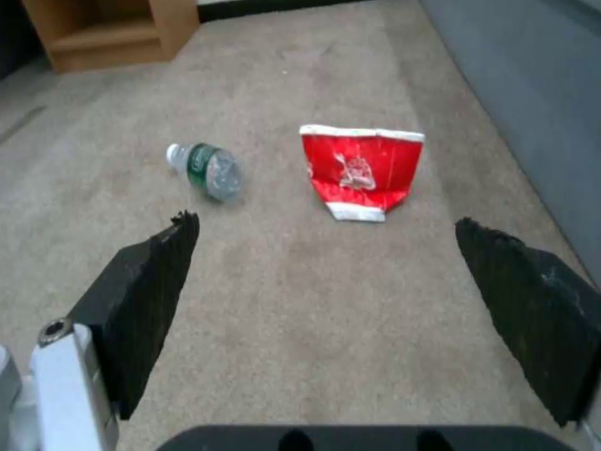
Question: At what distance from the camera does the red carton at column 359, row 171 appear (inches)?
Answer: 16.7 inches

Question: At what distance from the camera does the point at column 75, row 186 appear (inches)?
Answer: 22.9 inches

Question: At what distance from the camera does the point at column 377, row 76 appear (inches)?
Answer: 28.5 inches

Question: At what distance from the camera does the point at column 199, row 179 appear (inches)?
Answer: 18.4 inches

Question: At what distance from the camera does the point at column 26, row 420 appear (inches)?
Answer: 2.5 inches

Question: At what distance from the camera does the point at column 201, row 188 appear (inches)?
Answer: 18.7 inches

